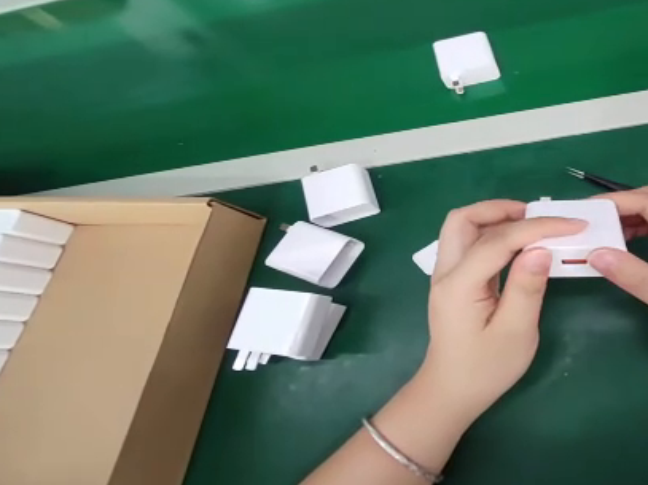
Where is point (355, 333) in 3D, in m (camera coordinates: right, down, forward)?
(0.026, 0.089, 0.401)

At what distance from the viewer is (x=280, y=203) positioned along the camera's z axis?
47.1 cm

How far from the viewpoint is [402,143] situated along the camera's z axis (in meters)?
0.437

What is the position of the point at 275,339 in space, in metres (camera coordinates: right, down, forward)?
(-0.026, 0.081, 0.362)

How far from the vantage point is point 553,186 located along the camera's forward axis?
352 millimetres

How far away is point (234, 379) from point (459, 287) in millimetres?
240

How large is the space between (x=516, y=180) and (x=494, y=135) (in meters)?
0.061

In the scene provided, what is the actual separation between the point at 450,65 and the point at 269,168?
0.204 m

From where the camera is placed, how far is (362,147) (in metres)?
0.454

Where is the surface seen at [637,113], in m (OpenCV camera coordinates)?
(0.241, -0.134, 0.339)

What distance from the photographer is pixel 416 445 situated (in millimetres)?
278

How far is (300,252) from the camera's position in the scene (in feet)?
1.335

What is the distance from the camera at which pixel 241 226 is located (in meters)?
0.437

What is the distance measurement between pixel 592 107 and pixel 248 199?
316 millimetres

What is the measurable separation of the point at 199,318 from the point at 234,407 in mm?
90

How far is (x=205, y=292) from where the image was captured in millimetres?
413

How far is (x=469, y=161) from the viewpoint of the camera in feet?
1.332
